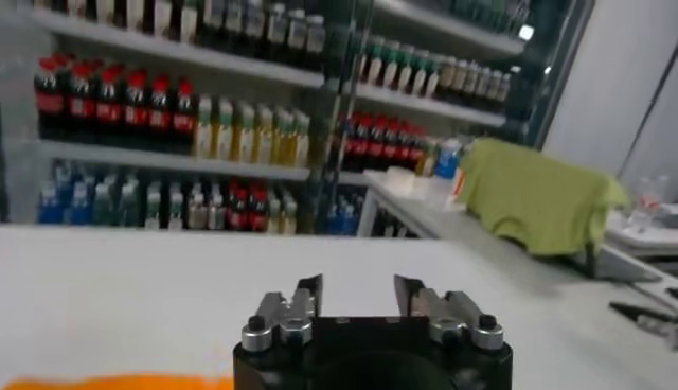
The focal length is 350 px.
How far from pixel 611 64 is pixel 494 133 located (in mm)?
1653

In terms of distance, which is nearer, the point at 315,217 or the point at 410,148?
the point at 315,217

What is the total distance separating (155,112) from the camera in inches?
43.88

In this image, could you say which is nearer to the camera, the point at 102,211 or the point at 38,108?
the point at 38,108

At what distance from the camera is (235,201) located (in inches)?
51.72

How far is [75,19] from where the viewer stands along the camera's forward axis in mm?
957

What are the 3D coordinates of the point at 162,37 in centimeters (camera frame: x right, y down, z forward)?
(-55.8, -50.0, 107.2)

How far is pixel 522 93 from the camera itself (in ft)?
5.432

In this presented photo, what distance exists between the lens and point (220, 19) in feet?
3.676

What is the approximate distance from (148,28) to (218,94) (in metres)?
0.403

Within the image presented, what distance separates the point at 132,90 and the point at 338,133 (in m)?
0.679

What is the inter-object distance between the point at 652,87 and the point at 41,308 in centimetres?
396.3

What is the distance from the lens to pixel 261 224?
54.36 inches

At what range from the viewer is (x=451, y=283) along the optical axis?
2.025ft

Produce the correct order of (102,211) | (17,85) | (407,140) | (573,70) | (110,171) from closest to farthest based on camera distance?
1. (17,85)
2. (102,211)
3. (110,171)
4. (407,140)
5. (573,70)

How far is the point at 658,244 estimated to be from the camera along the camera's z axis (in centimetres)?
126.8

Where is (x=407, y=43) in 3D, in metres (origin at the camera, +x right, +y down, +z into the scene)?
(0.301, -0.712, 1.600)

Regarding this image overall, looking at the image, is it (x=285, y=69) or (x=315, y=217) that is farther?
(x=315, y=217)

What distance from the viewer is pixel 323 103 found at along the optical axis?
130.0cm

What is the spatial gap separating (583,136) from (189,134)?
2954 mm

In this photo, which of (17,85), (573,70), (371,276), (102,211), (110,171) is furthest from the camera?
(573,70)

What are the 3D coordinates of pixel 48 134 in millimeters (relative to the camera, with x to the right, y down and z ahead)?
(-885, -194, 1037)

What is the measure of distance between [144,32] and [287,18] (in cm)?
45.7
